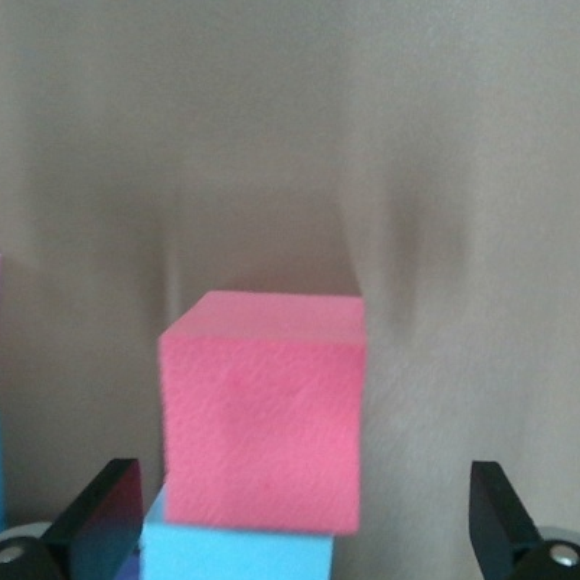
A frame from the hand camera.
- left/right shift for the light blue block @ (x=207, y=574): Left: 2.9 centimeters
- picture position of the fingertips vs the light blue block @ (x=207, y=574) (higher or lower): Higher
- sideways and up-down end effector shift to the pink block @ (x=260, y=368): Left: 1.1 centimeters, up: 4.1 centimeters
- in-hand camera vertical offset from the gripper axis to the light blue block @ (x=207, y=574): Down: 2.3 centimeters
